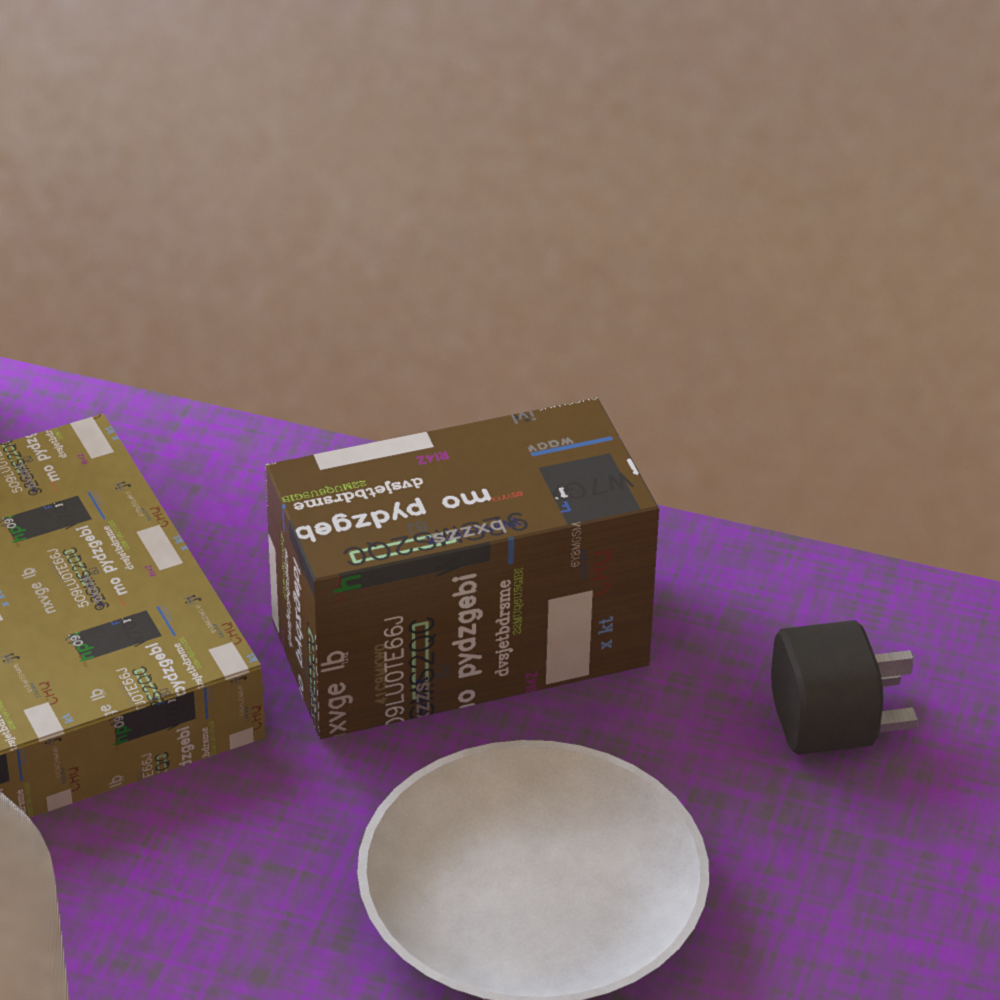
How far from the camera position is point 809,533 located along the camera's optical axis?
147.8 centimetres

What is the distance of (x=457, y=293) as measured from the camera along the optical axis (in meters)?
1.453

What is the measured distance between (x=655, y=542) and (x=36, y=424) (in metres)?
0.281

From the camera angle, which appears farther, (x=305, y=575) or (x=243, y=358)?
(x=243, y=358)

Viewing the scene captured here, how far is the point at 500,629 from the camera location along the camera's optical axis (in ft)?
3.629

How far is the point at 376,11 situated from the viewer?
136.5 centimetres

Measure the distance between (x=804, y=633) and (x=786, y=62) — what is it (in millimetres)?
314

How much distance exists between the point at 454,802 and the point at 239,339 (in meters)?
0.488

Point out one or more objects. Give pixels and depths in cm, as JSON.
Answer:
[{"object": "bowl", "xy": [533, 871], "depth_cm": 106.3}, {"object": "plug", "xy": [835, 687], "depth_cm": 108.7}]

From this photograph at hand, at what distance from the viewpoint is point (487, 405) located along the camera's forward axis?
1491mm

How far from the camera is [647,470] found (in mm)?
1485

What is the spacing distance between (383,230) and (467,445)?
0.346 meters

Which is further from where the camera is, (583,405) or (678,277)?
(678,277)

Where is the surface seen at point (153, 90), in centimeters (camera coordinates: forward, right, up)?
(143.3, -15.9, 18.8)

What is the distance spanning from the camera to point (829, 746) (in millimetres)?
1101

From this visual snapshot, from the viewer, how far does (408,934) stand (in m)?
1.031

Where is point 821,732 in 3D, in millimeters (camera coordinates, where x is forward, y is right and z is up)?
(1094, 113, -82)

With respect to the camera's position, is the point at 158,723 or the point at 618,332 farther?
the point at 618,332
